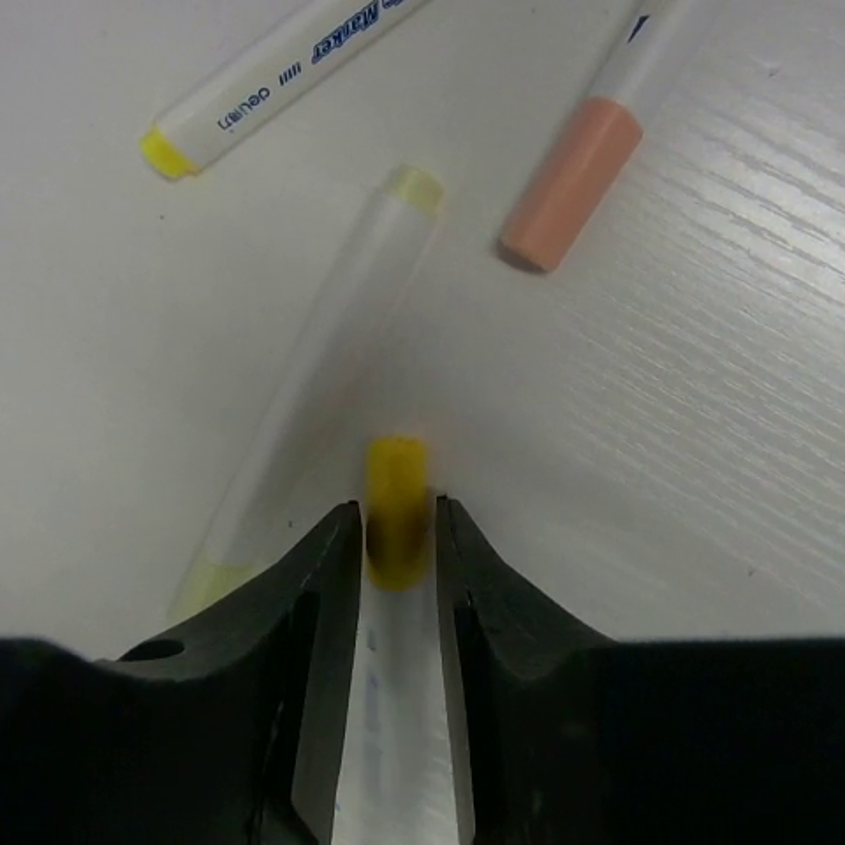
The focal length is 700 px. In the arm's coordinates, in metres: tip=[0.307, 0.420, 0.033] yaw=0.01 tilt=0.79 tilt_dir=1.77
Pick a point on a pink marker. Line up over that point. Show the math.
Pink marker: at (662, 39)
Going straight down, the gripper lands at: (397, 517)
Offset right in the image ≈ 0.052 m
Offset up in the image ≈ 0.091 m
Image right, in the arm's axes = (cos(yaw), sin(yaw)) = (cos(0.01), sin(0.01)) = (1.000, 0.010)
Image up, in the arm's axes = (-sin(yaw), cos(yaw)) = (-0.010, 1.000)
Move = offset right × image right + offset up × image up = 0.052 × (1.000, 0.010) + 0.091 × (-0.010, 1.000) = (0.051, 0.092) m
Target = tip + move = (0.307, 0.420) + (0.051, 0.092) = (0.358, 0.512) m
Length of the move = √(0.051² + 0.092²) = 0.105 m
Lined up before the move (within 0.02 m)? 0.105 ≥ 0.02, so no
